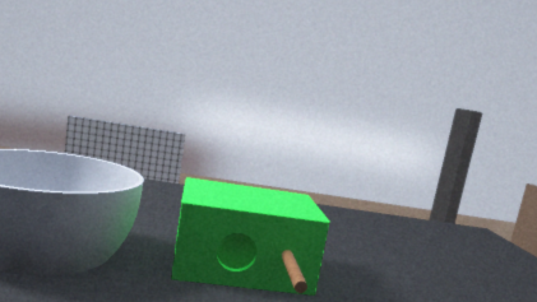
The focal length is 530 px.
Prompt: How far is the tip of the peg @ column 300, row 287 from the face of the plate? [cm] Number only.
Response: 5.0

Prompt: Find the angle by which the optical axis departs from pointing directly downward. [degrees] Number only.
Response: 83

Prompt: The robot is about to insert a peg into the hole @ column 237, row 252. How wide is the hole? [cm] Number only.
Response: 2.5

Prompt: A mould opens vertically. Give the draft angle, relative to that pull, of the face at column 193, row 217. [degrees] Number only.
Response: 0

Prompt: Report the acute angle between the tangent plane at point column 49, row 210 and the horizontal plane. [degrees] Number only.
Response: 87

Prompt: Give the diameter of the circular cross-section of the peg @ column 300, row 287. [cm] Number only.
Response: 0.7

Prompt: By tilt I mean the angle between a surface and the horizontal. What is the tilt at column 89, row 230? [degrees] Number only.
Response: 80

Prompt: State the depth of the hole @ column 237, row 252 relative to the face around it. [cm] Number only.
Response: 0.4

